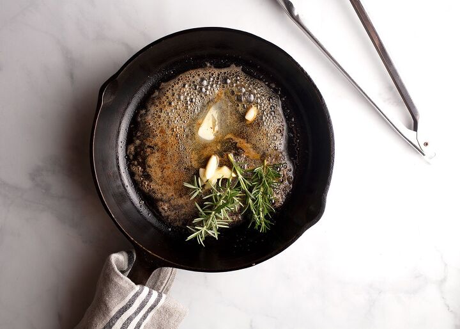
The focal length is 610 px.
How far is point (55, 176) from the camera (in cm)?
68.1
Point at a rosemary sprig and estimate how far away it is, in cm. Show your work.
Position in the image: (236, 198)
Opposite edges: (187, 226), (280, 175)
Span in the image = sqrt((280 - 187)**2 + (226 - 175)**2) = 106 px
Actual span ~ 11.6 cm
Distance = focal length * actual span / span in the image = 610 * 11.6 / 106 = 66.8 cm
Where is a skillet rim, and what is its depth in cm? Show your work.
Position in the image: (131, 238)
Opposite edges: (91, 142), (333, 167)
Span in the image = sqrt((333 - 91)**2 + (167 - 142)**2) = 243 px
Actual span ~ 25.2 cm
Distance = focal length * actual span / span in the image = 610 * 25.2 / 243 = 63.3 cm
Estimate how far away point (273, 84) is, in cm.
69.7
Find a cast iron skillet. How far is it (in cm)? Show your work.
Position in the image: (301, 150)
Opposite edges: (131, 277), (280, 48)
Span in the image = sqrt((280 - 131)**2 + (277 - 48)**2) = 273 px
Actual span ~ 30.3 cm
Distance = focal length * actual span / span in the image = 610 * 30.3 / 273 = 67.7 cm
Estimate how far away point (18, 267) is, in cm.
68.1
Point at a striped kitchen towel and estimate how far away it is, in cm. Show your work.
Position in the image: (133, 299)
Opposite edges: (94, 296), (186, 309)
Span in the image = sqrt((186 - 94)**2 + (309 - 296)**2) = 93 px
Actual span ~ 9.8 cm
Distance = focal length * actual span / span in the image = 610 * 9.8 / 93 = 64.3 cm
